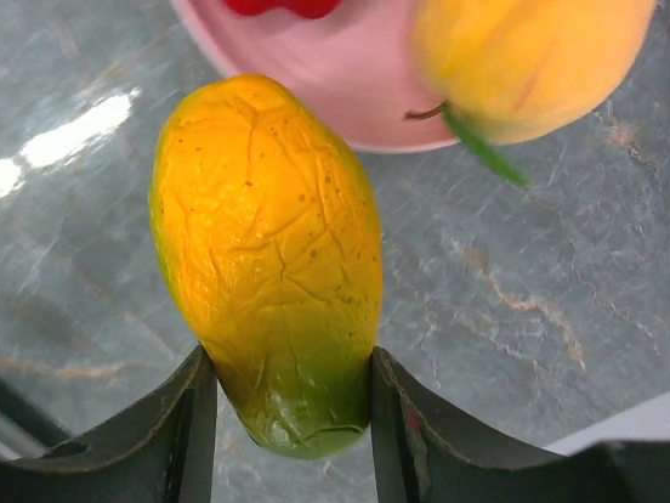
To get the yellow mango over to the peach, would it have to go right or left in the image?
right
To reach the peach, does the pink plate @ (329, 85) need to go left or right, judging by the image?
right
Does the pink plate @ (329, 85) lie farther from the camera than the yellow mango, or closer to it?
farther
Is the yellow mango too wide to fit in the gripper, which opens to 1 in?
yes
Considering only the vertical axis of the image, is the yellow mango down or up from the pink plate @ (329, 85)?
down
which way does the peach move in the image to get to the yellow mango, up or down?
down
